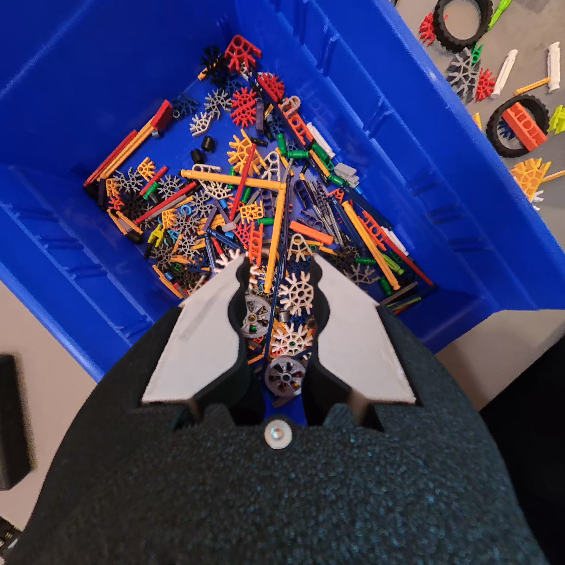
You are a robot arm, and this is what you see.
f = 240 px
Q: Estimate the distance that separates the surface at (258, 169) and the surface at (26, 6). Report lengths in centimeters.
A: 13.6 cm
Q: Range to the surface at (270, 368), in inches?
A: 8.2 in
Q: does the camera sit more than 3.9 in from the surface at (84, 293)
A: Yes
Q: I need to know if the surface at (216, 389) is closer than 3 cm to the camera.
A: No
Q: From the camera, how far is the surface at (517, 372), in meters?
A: 0.220 m
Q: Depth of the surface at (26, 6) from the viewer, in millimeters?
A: 112 mm
